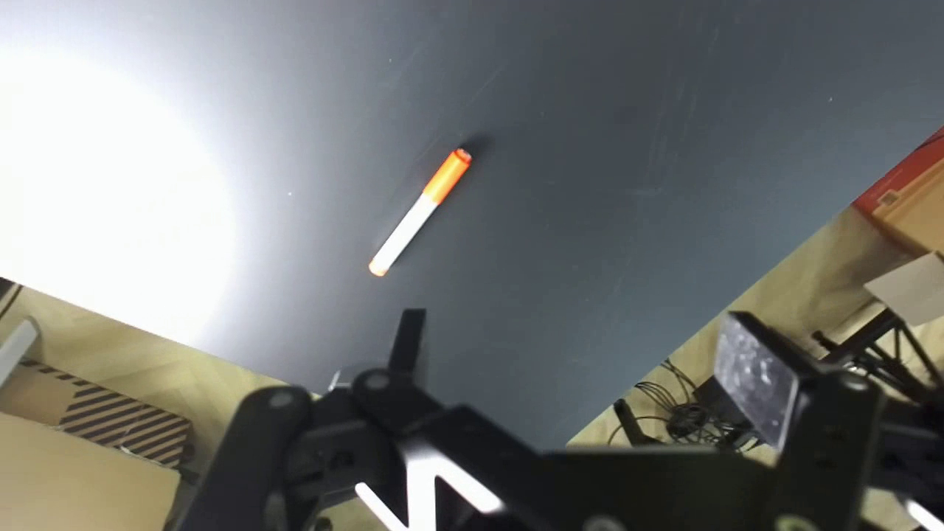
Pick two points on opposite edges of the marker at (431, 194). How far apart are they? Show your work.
Real span ≈ 14.1 cm
Edges: (372, 273), (465, 151)
Span in the image = √((465 - 372)² + (273 - 151)²) = 153 px
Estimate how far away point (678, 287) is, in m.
0.595
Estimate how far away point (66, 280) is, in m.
0.464
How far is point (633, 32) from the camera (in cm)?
42.7
